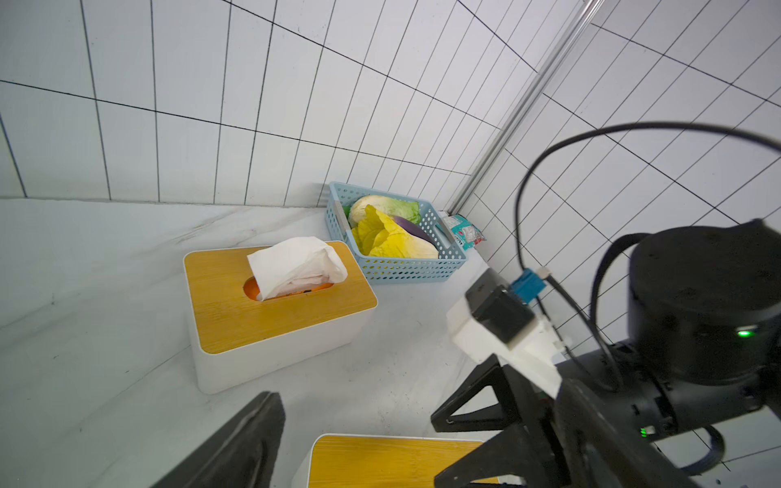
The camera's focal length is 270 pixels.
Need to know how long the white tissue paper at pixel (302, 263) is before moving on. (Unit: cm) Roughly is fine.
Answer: 10 cm.
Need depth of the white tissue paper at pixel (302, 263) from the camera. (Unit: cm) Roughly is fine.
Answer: 32 cm.
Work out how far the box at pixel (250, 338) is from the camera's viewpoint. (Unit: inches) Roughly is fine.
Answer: 11 in.
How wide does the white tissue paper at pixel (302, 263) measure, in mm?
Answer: 66 mm.
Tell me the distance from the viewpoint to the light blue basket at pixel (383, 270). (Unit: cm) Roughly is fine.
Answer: 52 cm.
